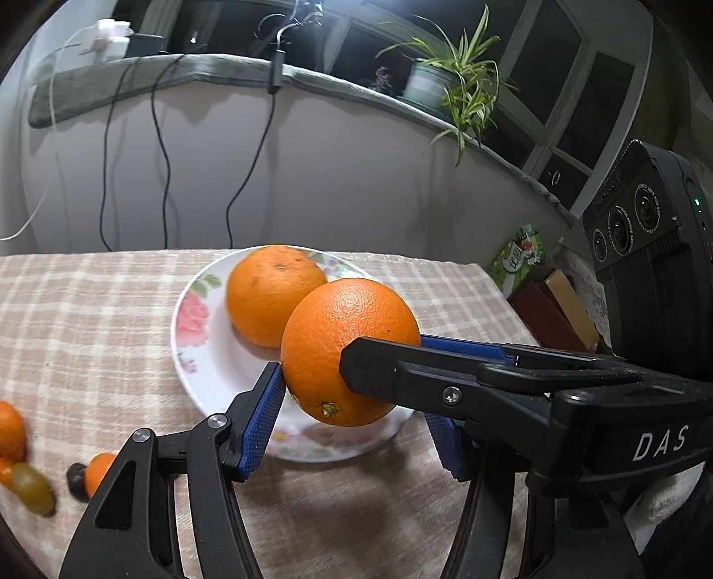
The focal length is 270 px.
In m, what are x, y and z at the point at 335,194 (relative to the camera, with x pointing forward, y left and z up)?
(0.455, 0.028, 0.178)

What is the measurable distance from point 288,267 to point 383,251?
45.2 centimetres

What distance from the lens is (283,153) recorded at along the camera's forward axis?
0.369m

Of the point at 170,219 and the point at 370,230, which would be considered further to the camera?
the point at 370,230

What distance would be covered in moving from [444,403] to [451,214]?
597mm

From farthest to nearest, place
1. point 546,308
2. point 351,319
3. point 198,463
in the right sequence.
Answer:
point 546,308
point 351,319
point 198,463

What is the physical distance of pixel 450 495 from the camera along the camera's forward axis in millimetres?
150

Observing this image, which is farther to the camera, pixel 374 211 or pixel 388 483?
pixel 374 211

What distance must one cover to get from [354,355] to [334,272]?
16.3cm

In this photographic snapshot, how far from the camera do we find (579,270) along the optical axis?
2.810 ft

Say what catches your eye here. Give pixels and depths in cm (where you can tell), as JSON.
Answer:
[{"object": "plate", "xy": [196, 356], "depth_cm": 14.3}, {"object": "checked bench", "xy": [89, 320]}]

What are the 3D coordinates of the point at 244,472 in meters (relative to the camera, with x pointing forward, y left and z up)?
(0.061, 0.030, -0.049)

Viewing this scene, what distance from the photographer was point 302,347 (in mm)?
102

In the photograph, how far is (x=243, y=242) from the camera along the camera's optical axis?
458 mm

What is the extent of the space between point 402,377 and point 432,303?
0.253 m

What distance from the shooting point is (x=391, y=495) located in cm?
14.2

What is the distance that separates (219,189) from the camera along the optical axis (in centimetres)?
37.0

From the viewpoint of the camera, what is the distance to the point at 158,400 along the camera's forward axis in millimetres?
134
